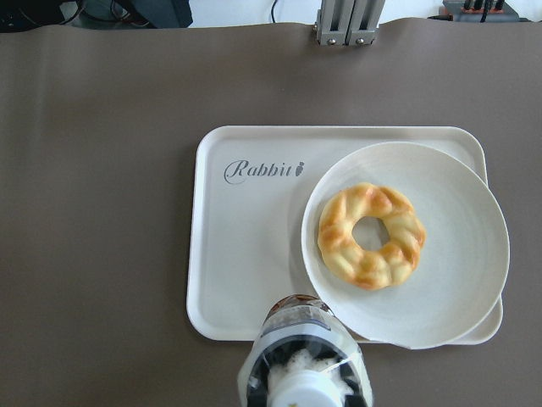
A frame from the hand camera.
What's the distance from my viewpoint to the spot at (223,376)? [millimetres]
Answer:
It's about 385 mm away.
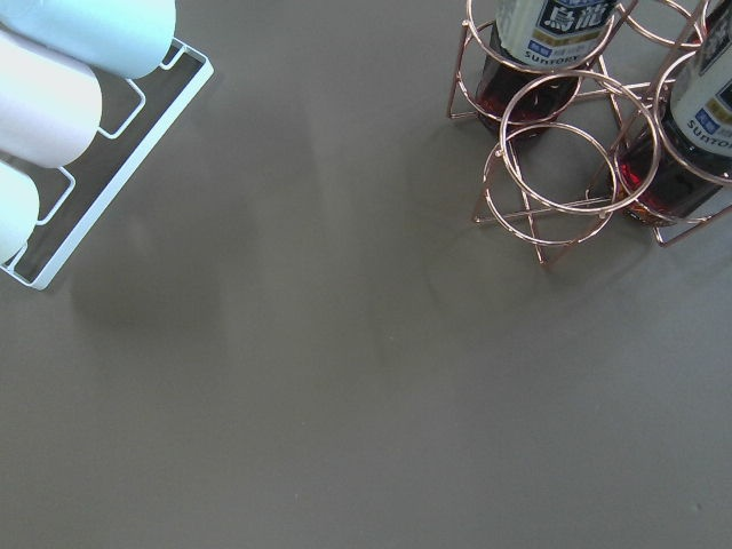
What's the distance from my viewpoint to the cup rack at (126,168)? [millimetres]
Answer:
It's about 424 mm away.
